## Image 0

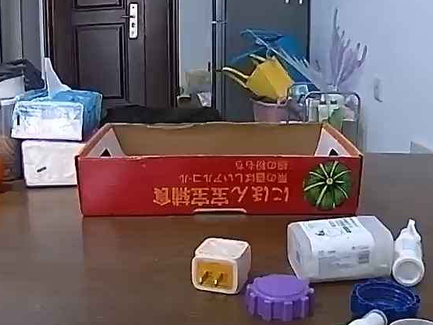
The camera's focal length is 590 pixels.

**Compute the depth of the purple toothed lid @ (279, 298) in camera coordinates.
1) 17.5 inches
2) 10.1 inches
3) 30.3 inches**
1)

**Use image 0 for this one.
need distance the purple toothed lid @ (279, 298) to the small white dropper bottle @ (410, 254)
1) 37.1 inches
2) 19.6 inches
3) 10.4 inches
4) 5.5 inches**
4)

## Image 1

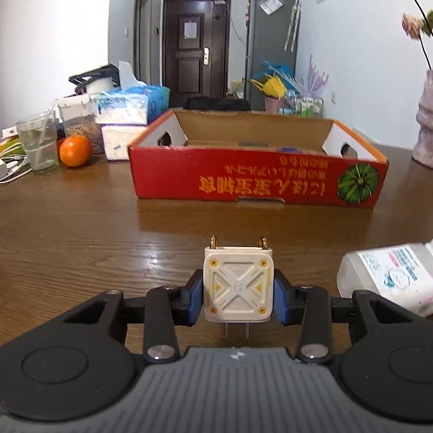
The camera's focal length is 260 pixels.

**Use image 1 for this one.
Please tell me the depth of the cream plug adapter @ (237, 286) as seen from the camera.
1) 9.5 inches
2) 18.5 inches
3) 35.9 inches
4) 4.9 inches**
4)

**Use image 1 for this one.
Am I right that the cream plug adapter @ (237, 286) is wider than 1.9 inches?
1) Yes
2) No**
2)

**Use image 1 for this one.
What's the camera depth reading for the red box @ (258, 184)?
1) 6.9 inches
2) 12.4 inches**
2)

